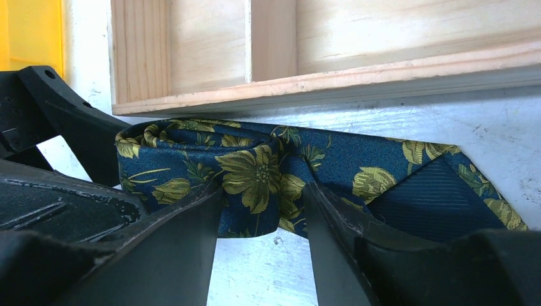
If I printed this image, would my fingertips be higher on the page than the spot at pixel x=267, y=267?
Yes.

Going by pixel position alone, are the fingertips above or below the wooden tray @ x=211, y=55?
In the camera image, the fingertips are below the wooden tray @ x=211, y=55.

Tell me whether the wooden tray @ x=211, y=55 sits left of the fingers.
yes

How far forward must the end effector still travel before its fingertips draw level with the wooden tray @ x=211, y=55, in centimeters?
That'd be 9.4 centimeters.

